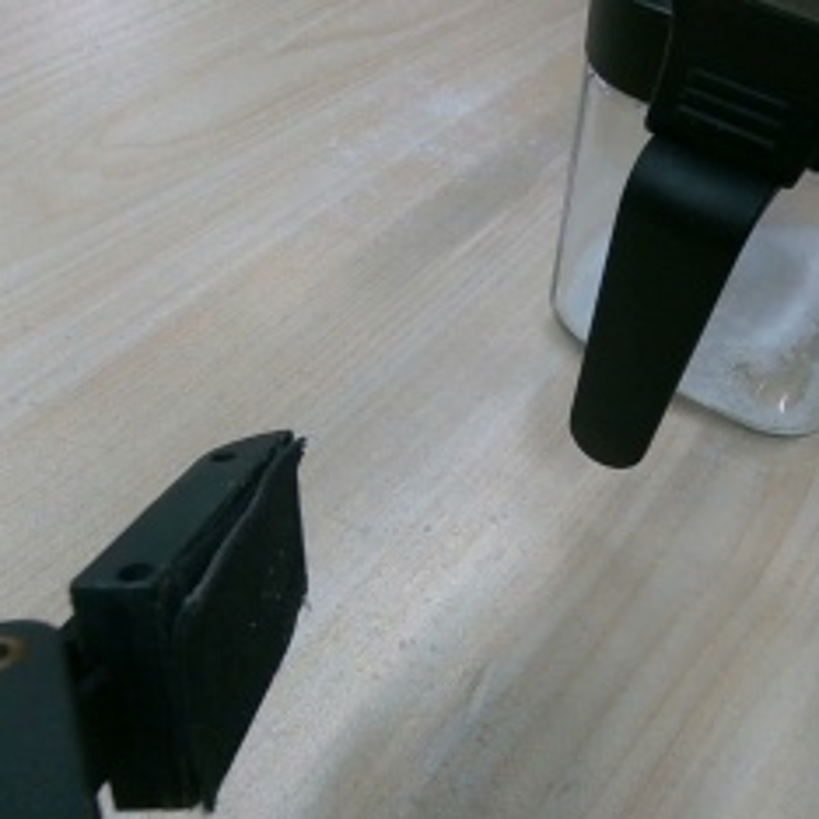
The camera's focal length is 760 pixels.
If you flipped this picture across its horizontal axis, on which side of the black latch would the jar be: left or right?
Answer:
Right.
Seen from the camera, in which direction would pushing the jar sideways never bring it nearer to the black latch: right or left?
Answer:
Right.
